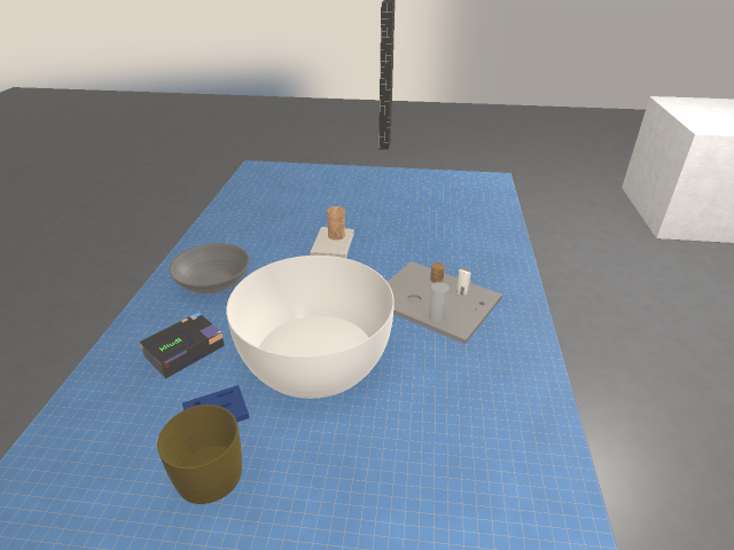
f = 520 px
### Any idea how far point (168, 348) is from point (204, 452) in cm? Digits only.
19.4

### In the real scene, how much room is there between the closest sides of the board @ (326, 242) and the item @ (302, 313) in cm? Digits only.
17.0

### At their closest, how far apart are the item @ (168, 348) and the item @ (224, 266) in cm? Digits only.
6.0

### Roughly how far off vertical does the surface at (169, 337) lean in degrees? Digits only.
90

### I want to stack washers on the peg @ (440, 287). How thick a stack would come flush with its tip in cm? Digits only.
6.3

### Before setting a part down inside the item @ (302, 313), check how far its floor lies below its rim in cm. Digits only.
10.8

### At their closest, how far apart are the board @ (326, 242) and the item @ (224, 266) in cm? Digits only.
13.1

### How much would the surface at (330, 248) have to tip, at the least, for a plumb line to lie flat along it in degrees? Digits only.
88

